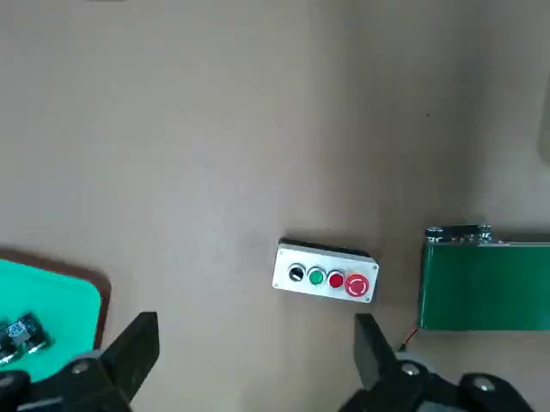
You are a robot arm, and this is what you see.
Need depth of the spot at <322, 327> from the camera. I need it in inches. 25 in
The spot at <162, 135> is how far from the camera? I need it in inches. 23 in
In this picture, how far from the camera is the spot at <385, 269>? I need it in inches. 24 in
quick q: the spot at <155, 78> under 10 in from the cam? no
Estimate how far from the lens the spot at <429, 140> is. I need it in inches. 23 in
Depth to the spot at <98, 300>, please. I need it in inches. 24 in
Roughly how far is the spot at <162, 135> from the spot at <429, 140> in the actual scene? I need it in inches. 18 in
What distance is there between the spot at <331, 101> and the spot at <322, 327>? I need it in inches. 17 in
